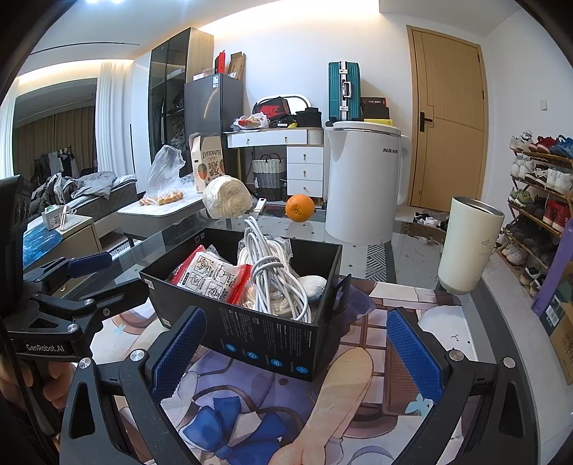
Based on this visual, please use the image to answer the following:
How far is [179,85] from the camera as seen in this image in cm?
189.0

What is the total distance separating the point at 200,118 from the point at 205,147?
1261mm

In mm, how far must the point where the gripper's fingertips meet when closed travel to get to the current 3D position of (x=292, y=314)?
50

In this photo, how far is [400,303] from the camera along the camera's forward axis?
9.87 inches

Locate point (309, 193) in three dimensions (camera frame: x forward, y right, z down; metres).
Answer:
(2.036, 0.114, -0.512)

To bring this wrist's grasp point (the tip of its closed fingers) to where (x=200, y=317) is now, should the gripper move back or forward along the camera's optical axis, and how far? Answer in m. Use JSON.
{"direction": "back", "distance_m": 0.030}

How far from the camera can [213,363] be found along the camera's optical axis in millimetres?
175

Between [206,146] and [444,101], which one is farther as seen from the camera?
[444,101]

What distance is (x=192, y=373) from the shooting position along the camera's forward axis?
0.527 feet

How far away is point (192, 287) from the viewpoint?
0.570 ft

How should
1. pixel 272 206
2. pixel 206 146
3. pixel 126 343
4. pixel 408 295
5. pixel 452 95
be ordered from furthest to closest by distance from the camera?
pixel 452 95
pixel 206 146
pixel 272 206
pixel 408 295
pixel 126 343

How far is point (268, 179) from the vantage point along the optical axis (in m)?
2.13

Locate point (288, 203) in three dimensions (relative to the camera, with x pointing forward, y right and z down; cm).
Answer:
(47.8, -2.0, -9.8)

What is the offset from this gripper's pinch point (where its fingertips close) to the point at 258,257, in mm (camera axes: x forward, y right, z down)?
(77, -38, -28)

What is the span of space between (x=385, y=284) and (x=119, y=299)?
30.0 centimetres

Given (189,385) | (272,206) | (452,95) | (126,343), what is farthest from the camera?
(452,95)

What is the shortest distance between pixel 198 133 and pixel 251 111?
1517mm

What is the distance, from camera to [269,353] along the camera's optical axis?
0.515 ft

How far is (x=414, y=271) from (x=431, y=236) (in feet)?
0.61

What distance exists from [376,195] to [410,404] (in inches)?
12.84

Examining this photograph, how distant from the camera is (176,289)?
15.9 cm

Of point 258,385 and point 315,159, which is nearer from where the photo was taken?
point 258,385

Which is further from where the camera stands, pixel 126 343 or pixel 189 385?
pixel 126 343

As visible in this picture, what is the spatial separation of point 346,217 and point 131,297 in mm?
361

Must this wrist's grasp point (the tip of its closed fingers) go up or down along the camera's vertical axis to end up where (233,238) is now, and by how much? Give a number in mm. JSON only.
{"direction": "up", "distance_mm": 48}

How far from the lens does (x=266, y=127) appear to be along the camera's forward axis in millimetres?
1911

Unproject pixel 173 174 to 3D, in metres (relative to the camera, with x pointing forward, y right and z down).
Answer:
(1.059, -0.700, -0.416)
